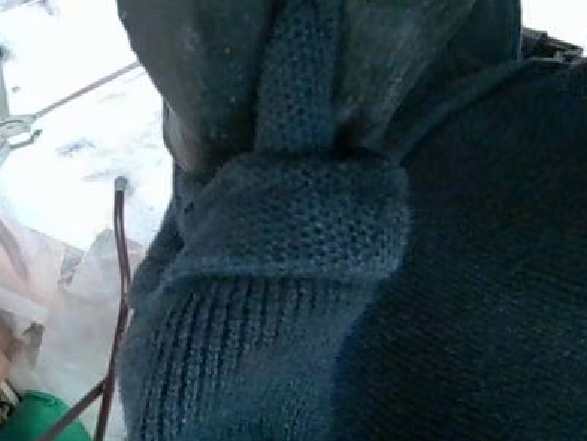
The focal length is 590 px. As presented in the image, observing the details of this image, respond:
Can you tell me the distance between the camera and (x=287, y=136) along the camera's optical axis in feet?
0.199

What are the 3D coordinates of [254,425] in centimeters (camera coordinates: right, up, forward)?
(-0.4, -2.3, 6.7)

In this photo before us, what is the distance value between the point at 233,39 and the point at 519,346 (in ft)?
0.206

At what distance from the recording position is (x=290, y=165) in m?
0.060

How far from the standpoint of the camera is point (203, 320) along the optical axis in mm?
61

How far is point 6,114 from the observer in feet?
2.934

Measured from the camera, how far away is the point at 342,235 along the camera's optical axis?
59 mm

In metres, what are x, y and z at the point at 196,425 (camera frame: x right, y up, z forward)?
(-0.010, -0.021, 0.062)

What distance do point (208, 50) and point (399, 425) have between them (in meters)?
0.057

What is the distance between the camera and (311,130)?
2.40 inches

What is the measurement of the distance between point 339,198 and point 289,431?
3.1cm

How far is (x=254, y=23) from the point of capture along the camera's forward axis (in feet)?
0.184

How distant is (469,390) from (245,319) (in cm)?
4.2

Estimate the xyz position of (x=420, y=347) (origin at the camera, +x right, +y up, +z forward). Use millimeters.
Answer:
(19, -19, 93)

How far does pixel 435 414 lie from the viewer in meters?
0.085

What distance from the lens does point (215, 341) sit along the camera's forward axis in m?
0.061
